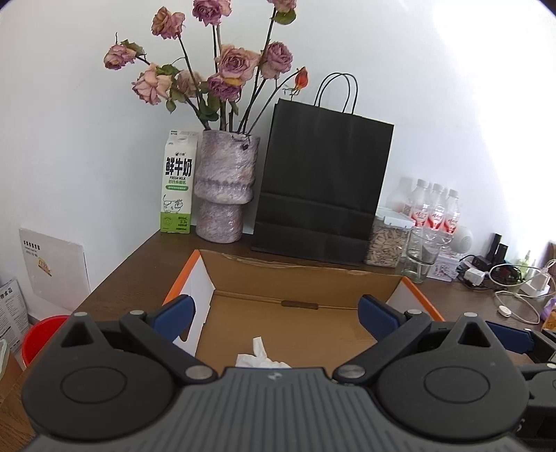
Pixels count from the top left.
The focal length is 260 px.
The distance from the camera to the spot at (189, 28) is 19.5in.
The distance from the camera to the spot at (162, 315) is 4.1in.
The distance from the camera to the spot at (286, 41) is 20.3in.
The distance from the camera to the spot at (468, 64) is 19.8in.
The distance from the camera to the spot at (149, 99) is 14.7in.
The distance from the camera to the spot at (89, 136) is 23.1in.
